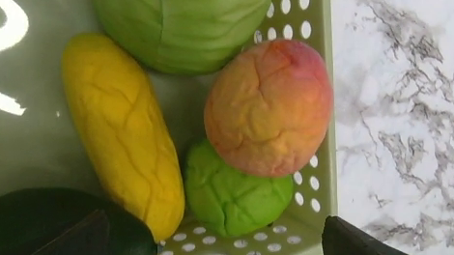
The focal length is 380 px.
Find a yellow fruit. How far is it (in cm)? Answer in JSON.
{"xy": [121, 126], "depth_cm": 19.3}
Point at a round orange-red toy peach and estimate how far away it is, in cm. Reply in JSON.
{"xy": [269, 105], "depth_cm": 16.6}
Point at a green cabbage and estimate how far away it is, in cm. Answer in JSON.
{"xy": [181, 4], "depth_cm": 15.0}
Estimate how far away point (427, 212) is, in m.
0.403
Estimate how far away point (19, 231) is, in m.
0.177
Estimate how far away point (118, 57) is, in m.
0.193
